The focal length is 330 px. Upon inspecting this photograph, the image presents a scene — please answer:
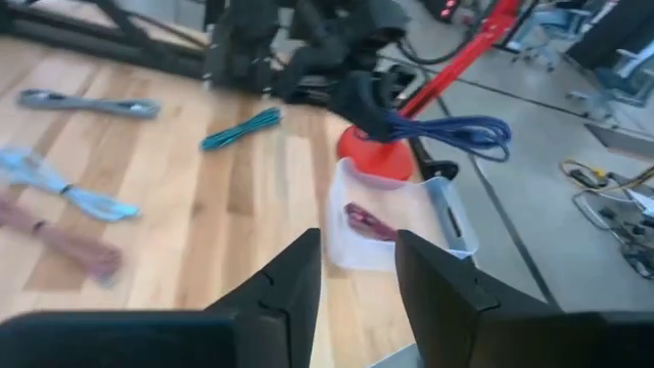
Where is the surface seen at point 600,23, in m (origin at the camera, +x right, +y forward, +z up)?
(4.060, 4.869, 2.416)

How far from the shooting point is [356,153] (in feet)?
1.91

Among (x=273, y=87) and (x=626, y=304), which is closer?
(x=273, y=87)

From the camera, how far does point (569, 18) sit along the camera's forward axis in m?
5.06

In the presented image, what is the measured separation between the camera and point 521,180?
2703 mm

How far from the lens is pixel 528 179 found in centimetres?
275.4

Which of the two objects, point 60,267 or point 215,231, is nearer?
point 60,267

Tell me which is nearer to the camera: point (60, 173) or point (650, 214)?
point (60, 173)

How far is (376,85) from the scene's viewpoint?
0.36 meters

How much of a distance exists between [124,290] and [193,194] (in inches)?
5.78

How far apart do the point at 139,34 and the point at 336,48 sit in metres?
0.39

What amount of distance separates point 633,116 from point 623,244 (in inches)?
118.20

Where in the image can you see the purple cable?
(449, 133)

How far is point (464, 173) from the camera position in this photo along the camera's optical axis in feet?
8.12

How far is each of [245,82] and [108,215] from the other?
1.152ft

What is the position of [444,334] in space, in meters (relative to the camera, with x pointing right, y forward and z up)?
(0.025, 0.072, -0.033)

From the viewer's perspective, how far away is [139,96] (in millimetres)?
532

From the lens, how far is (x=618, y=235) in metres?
2.62

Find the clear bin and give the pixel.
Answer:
(444,221)
